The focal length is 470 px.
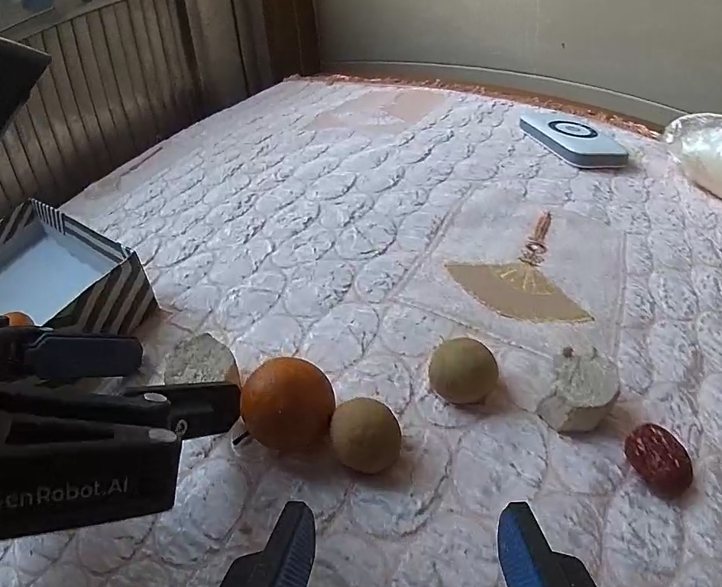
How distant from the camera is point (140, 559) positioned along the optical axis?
13.0cm

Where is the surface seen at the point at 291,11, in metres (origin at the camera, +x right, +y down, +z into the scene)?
(-0.124, -0.487, 0.695)

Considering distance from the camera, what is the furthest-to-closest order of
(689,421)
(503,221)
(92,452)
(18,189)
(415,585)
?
(18,189) → (503,221) → (689,421) → (415,585) → (92,452)

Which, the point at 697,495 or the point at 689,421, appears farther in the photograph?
the point at 689,421

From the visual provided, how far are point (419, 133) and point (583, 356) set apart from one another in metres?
0.28

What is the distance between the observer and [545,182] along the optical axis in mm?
308

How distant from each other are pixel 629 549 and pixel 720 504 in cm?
4.5

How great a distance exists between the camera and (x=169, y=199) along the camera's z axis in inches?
13.64

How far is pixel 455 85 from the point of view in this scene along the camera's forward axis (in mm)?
531

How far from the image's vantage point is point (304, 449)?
0.16m

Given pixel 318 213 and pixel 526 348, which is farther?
pixel 318 213

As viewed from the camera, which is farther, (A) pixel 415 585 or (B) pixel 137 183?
(B) pixel 137 183

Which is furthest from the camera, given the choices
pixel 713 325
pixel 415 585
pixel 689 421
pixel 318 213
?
pixel 318 213

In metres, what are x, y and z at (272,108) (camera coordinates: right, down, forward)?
(-0.102, -0.215, 0.508)

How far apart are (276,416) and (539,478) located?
0.294 ft

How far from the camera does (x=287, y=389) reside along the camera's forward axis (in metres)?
0.15

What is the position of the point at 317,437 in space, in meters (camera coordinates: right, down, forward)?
(-0.015, 0.047, 0.150)

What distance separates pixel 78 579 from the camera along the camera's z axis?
0.404 feet

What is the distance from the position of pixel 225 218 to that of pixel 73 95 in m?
0.39

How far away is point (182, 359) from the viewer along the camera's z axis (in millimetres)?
177

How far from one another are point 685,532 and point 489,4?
0.71m

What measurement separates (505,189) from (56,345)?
27.1cm

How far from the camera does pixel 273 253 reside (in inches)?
10.19
